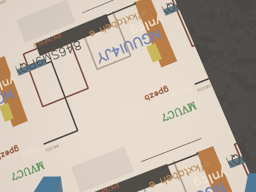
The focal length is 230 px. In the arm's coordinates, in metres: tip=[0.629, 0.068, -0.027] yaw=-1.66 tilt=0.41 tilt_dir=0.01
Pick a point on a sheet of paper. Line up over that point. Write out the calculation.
Sheet of paper: pixel (81, 103)
Spot straight below the gripper: (145, 158)
Error right in the image ~ -0.049 m
Error up in the image ~ 0.043 m
Image right, in the arm's axes = (cos(yaw), sin(yaw)) = (cos(-1.66), sin(-1.66)) = (-0.089, -0.996)
Image up, in the arm's axes = (-sin(yaw), cos(yaw)) = (0.996, -0.089)
Move = error right * image right + error up * image up = -0.049 * (-0.089, -0.996) + 0.043 * (0.996, -0.089) = (0.047, 0.045) m
Goal = tip + move = (0.629, 0.068) + (0.047, 0.045) = (0.676, 0.113) m
Length of the move = sqrt(0.047**2 + 0.045**2) = 0.065 m
Lined up before moving (within 0.02 m)? 0.065 >= 0.02, so no
